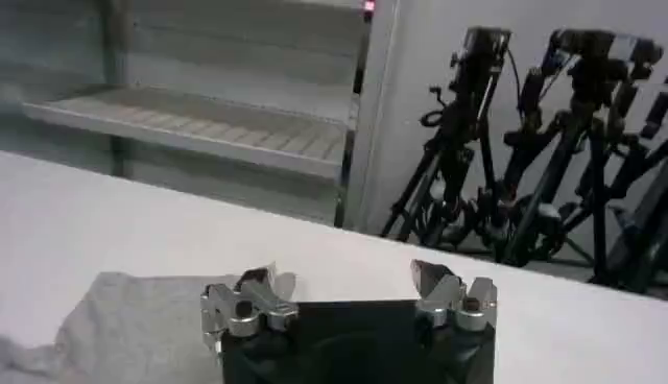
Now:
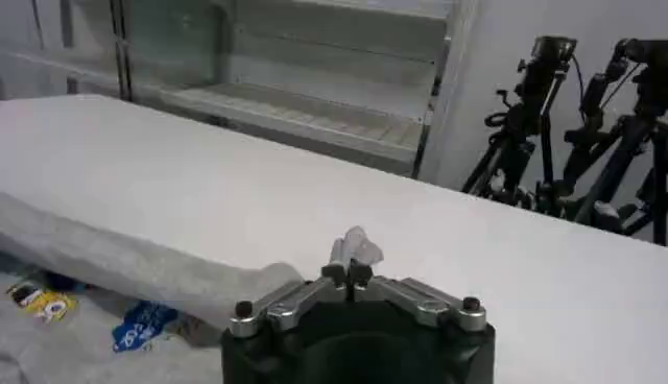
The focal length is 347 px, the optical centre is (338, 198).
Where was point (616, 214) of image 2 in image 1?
[557, 214]
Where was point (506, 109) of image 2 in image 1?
[442, 107]
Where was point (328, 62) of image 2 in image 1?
[241, 59]
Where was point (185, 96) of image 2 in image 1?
[58, 110]
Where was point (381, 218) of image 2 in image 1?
hidden
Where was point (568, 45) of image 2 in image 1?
[502, 37]
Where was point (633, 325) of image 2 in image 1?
out of view
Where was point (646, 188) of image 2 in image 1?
[584, 185]
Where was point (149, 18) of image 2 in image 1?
out of view
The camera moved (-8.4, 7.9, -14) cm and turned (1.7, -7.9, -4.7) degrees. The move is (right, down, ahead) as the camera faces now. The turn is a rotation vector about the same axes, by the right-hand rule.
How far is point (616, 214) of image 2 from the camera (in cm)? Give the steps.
Match in image 1: (557, 214)
Lens distortion: small
Without the rotation = (557, 214) rotated by (-1.7, 7.9, 4.7) degrees = (629, 249)
Disparity in y = 249 − 214 = 35 px
Pixels from centre = 249 − 198 = 51 px
Depth = (focal length × move down − pixels from centre × move ahead) / disparity = (347 × 7.9 − 51 × (-14)) / 35 = (2741.3 − (-714)) / 35 = 3455.3 / 35 = 98.7 cm
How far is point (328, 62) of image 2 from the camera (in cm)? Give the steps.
Match in image 1: (241, 59)
Lens distortion: small
Without the rotation = (241, 59) rotated by (-1.7, 7.9, 4.7) degrees = (302, 69)
Disparity in x = 302 − 328 = -26 px
Pixels from centre = 302 − 338 = -36 px
Depth = (focal length × move right − pixels from centre × move ahead) / disparity = (347 × (-8.4) − (-36) × (-14)) / (-26) = (-2914.8 − 504) / (-26) = -3418.8 / (-26) = 131.5 cm
